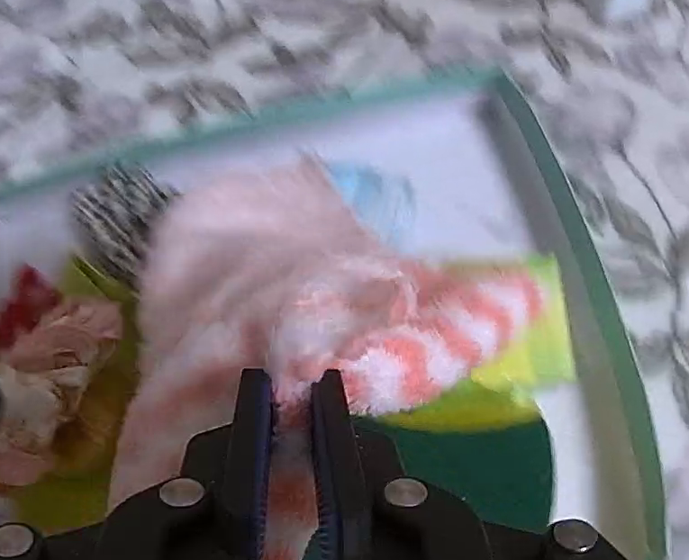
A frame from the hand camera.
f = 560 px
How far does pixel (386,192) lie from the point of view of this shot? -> Pixel (386,192) sits about 23.2 centimeters away.
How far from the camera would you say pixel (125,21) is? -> Maybe 33.9 centimeters.
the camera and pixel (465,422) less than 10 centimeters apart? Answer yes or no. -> No.
